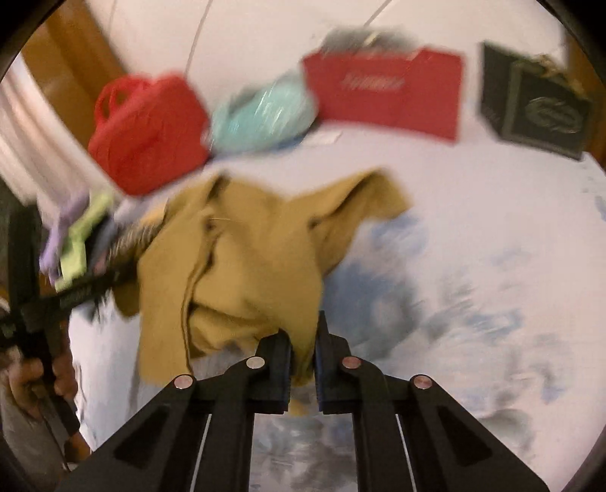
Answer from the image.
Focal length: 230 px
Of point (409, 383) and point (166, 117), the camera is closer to point (409, 383).
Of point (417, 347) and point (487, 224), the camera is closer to point (417, 347).
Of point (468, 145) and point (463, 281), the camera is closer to point (463, 281).
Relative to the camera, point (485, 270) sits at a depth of 7.2 inches.
